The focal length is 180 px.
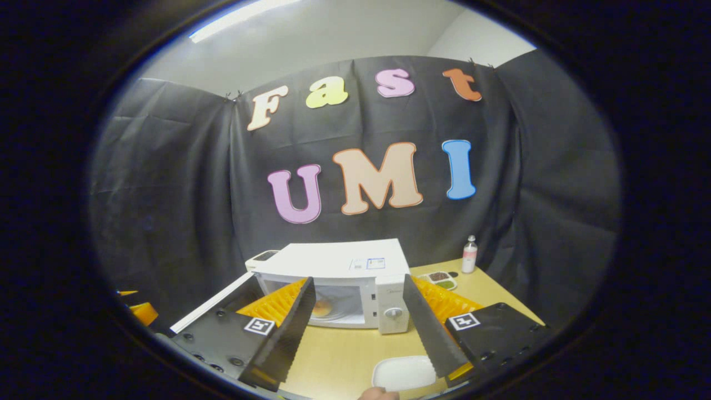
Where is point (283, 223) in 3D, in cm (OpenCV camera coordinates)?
(-38.3, 11.5, 86.3)

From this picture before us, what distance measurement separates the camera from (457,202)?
761 millimetres

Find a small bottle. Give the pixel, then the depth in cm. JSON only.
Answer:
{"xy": [470, 254], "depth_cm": 61.2}

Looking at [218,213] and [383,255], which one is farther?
[218,213]

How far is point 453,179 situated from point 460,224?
259mm

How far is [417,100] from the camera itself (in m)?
0.706

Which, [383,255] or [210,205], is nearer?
[383,255]

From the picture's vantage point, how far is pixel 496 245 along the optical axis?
77.5 centimetres

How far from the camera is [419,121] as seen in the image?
28.56 inches

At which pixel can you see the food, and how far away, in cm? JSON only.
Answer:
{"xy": [323, 309], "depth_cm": 46.4}

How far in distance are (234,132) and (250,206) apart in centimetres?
54.1

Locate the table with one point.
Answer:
[344, 355]

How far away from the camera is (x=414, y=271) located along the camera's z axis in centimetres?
74.3

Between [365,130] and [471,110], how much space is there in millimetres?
594

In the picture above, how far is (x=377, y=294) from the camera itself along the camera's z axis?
349mm

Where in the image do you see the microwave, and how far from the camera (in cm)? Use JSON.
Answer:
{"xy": [333, 266], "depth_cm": 45.0}

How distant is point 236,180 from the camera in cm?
84.5

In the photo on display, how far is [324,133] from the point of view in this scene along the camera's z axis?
2.550 ft

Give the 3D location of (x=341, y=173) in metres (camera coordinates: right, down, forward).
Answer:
(-0.067, -0.155, 0.799)

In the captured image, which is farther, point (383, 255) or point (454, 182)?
point (454, 182)

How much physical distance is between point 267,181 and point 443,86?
110.5cm

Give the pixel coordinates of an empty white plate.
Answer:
[404, 372]
